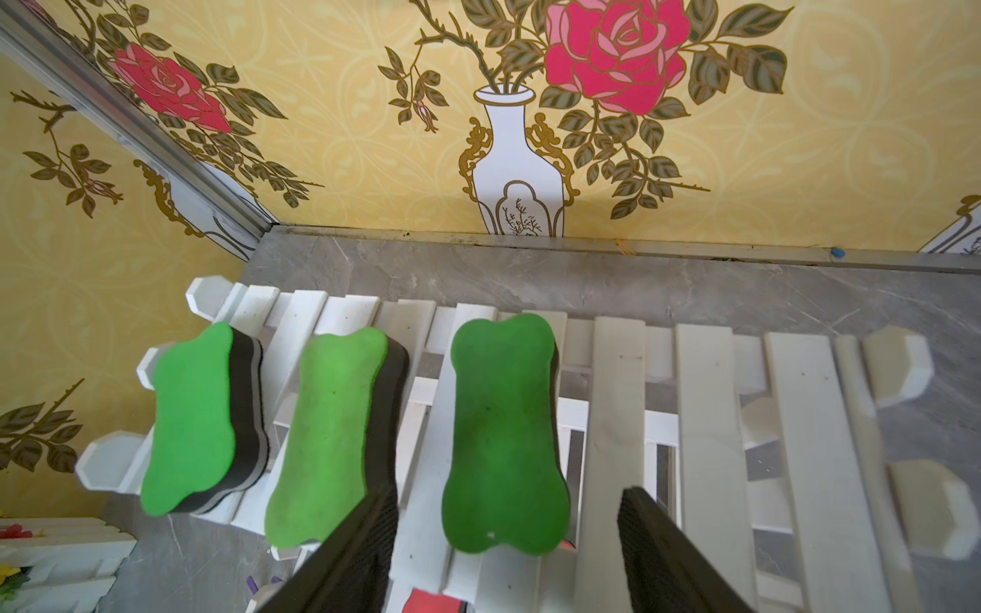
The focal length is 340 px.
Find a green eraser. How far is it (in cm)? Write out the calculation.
Location: (506, 494)
Opposite edges: (454, 432), (556, 435)
Apparent size = √((556 - 454)² + (435 - 432)²) = 102 px
True size ≈ 3.4 cm
Depth = focal length · true size / apparent size = 340 · 3.4 / 102 = 11.3 cm
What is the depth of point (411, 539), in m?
0.12
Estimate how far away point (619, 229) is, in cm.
49.9
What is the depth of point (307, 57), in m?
0.38
